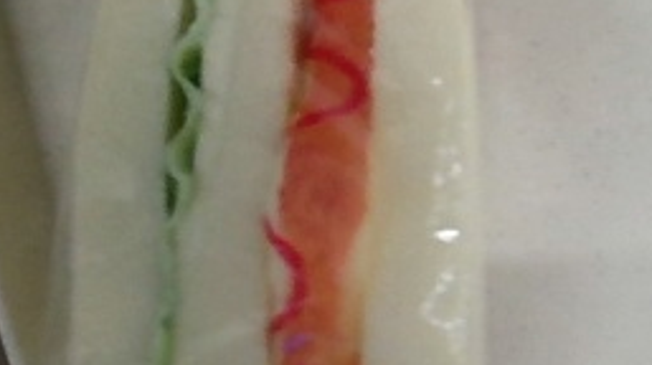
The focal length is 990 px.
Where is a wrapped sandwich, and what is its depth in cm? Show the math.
Pixel: (272, 302)
Endpoints: (72, 297), (480, 297)
Span in the image = 480 − 72 = 408 px
Actual span ≈ 4.6 cm
Depth = focal length × actual span / span in the image = 990 × 4.6 / 408 = 11.2 cm
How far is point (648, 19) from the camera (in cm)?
15.7
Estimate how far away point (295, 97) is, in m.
0.12
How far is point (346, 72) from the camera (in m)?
0.12
